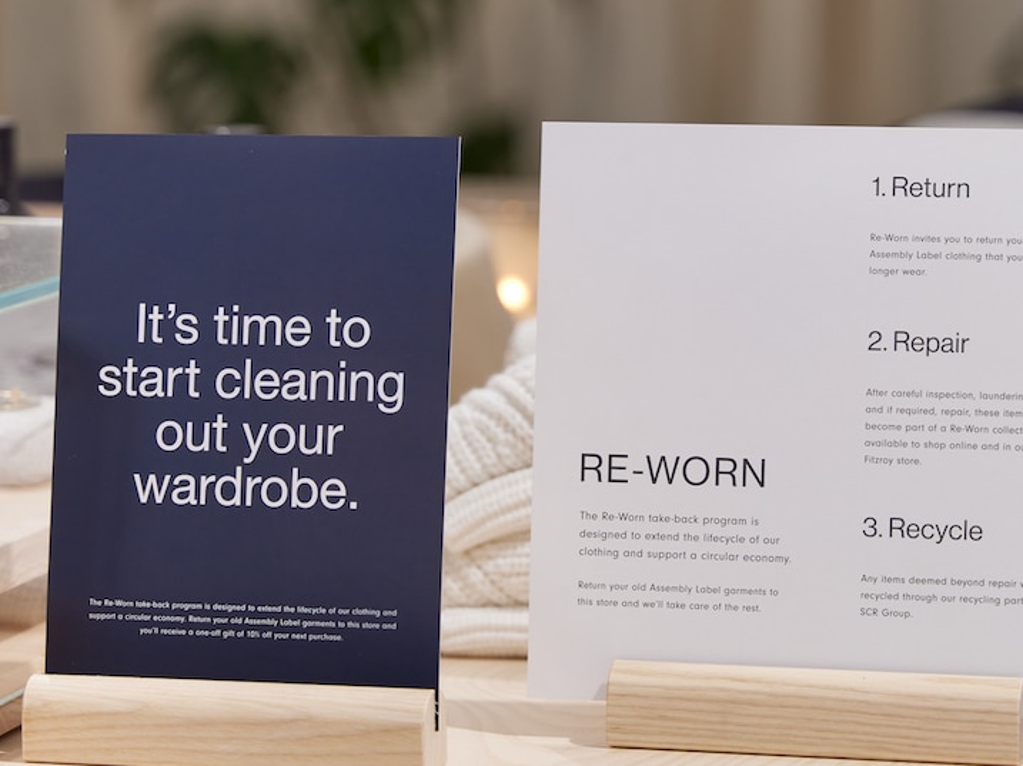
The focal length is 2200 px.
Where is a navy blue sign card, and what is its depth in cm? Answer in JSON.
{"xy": [253, 410], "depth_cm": 81.4}
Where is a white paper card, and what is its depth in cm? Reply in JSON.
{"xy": [821, 402], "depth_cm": 81.6}
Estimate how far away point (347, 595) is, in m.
0.80
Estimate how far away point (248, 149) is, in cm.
82.2
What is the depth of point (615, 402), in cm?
82.4
